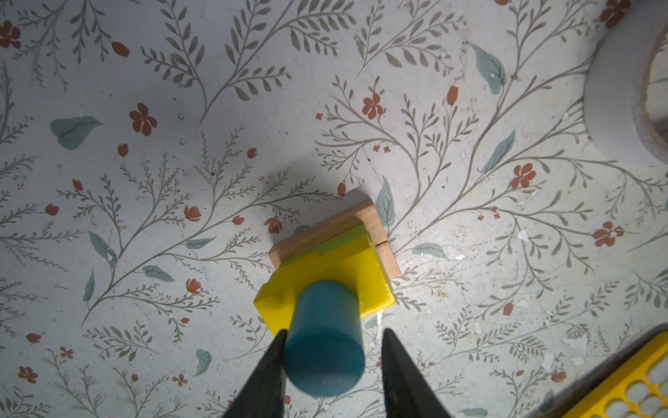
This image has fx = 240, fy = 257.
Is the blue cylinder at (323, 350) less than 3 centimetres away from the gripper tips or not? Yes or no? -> yes
